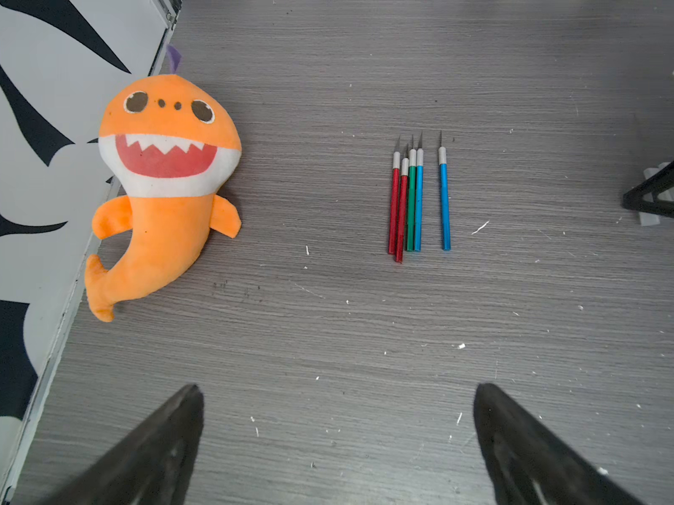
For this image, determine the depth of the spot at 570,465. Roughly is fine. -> around 6 cm
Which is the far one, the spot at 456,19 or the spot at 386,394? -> the spot at 456,19
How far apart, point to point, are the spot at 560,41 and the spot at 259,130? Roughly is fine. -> around 41 cm
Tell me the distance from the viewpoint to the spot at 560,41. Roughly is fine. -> around 37 cm
